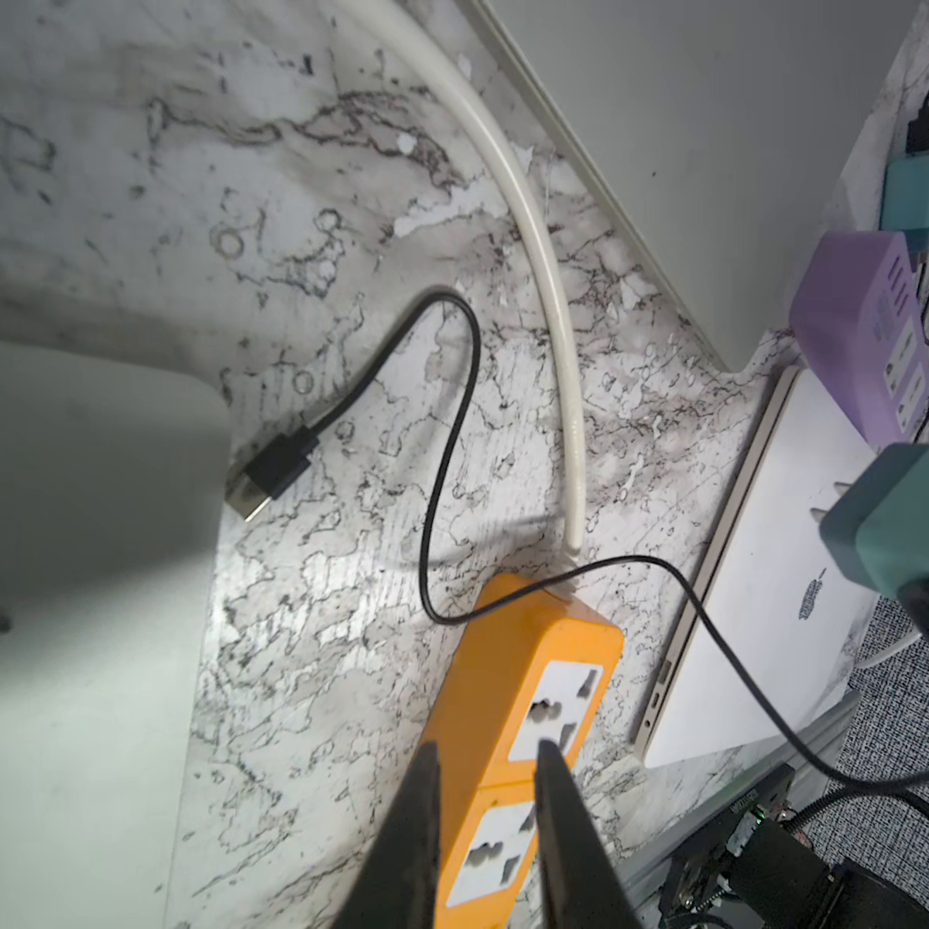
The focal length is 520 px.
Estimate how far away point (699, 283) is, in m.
0.19
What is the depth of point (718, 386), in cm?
23.7
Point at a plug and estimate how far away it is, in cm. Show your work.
Location: (282, 459)
Edge pixels: (235, 508), (312, 431)
Apparent size = sqrt((312 - 235)^2 + (508 - 431)^2) = 109 px
Physical size ≈ 2.4 cm
Distance = focal length * physical size / apparent size = 520 * 2.4 / 109 = 11.4 cm
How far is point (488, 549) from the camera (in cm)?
17.6
